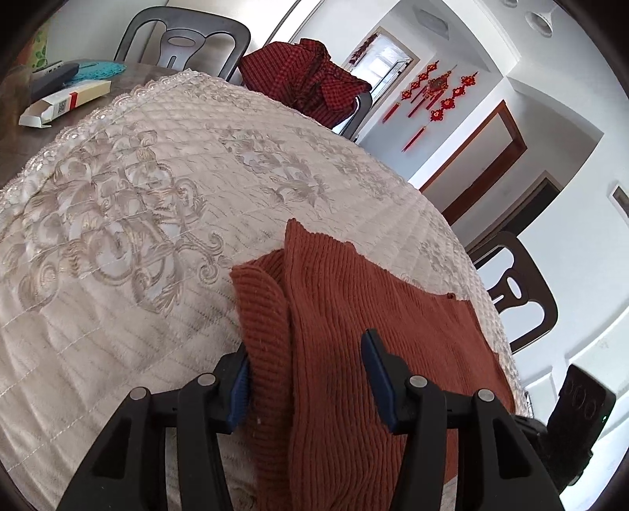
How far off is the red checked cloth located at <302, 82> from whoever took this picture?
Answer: 0.614 meters
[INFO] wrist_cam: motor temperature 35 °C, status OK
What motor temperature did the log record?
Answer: 35 °C
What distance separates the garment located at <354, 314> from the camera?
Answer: 0.150 meters
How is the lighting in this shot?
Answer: Bright and fairly even
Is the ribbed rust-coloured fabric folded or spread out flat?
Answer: It is folded.
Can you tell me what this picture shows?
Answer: A rust-coloured ribbed cloth lies on a table with a quilted, embroidered beige cover, with black gripper jaws in front and chairs and a white-walled room behind.
